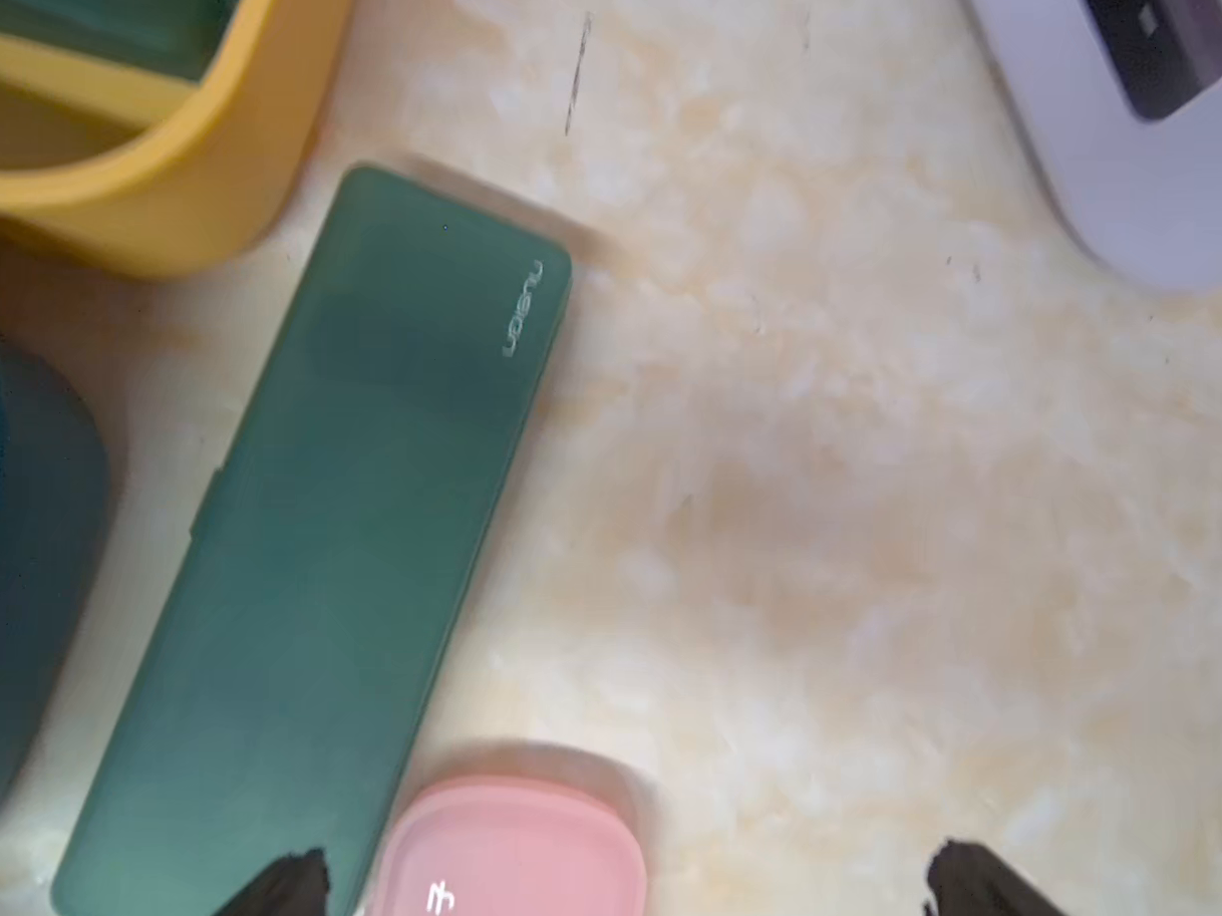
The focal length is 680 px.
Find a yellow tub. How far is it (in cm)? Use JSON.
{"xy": [124, 167], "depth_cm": 14.4}
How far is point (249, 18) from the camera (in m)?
0.149
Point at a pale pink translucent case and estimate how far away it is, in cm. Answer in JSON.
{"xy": [506, 902], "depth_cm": 19.5}
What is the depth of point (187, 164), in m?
0.151
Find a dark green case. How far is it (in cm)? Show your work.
Pixel: (258, 751)
Opposite edges: (193, 532), (450, 632)
Size in the image = sqrt((450 - 193)**2 + (632 - 532)**2) = 276 px
Real size ~ 7.0 cm
Depth = focal length * real size / size in the image = 680 * 7.0 / 276 = 17.2 cm
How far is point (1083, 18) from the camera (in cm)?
21.7
